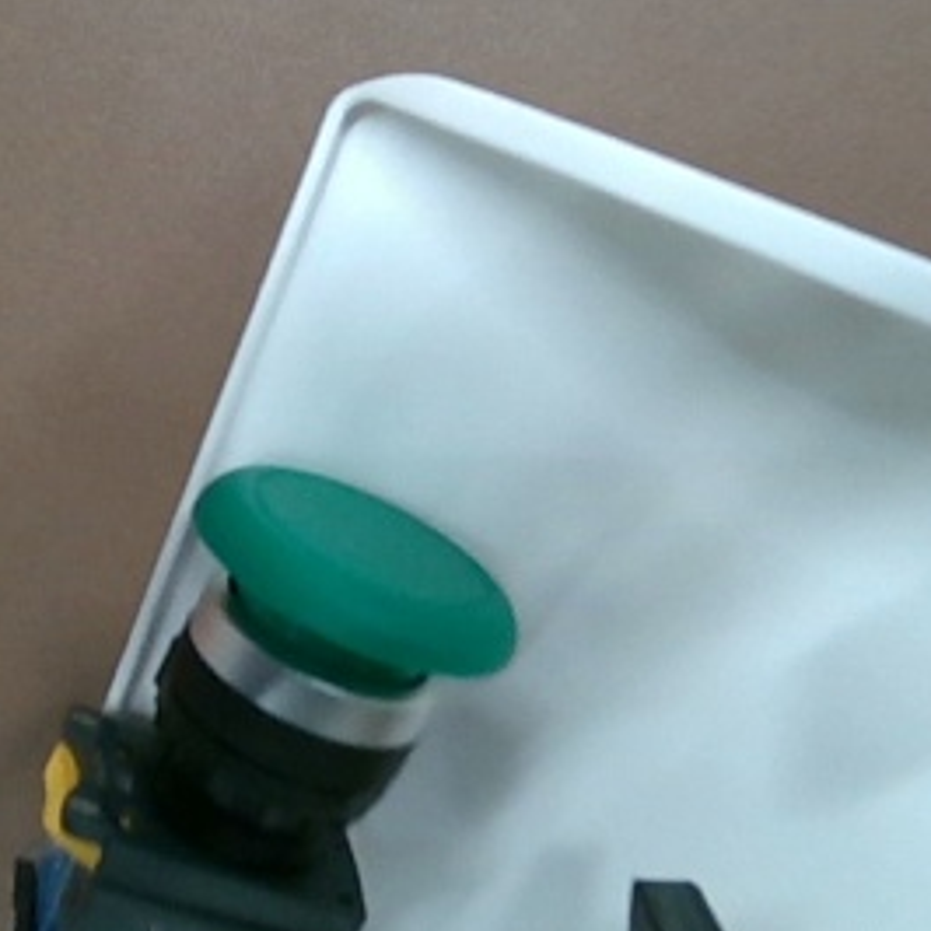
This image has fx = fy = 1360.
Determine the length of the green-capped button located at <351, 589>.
43 millimetres

